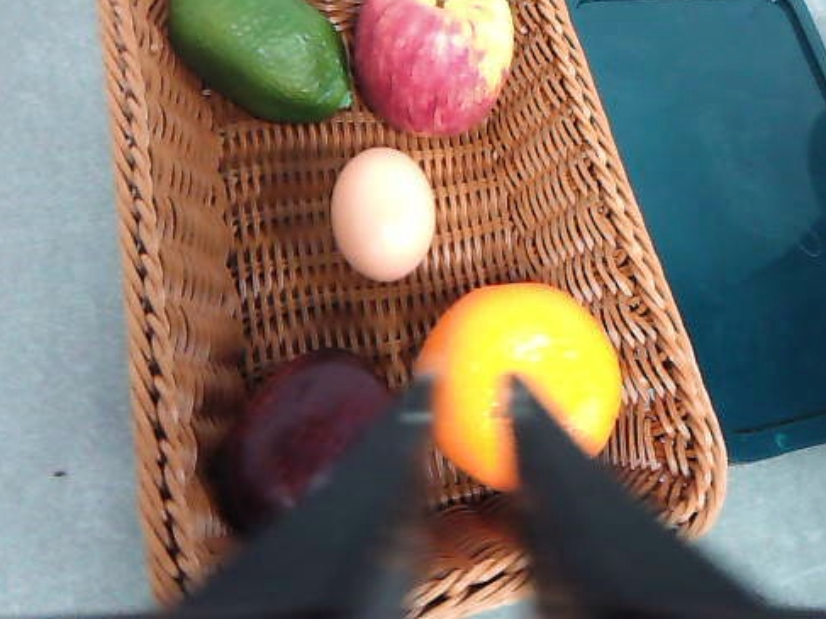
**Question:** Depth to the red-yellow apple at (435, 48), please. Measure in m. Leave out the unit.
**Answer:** 0.314

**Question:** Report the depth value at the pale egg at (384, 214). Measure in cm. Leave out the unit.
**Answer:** 30.8

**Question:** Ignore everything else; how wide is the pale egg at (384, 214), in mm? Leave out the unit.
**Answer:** 42

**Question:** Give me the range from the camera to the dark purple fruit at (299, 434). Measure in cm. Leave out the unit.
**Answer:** 24.6

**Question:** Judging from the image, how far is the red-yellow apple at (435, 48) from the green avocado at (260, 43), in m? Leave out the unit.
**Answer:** 0.072

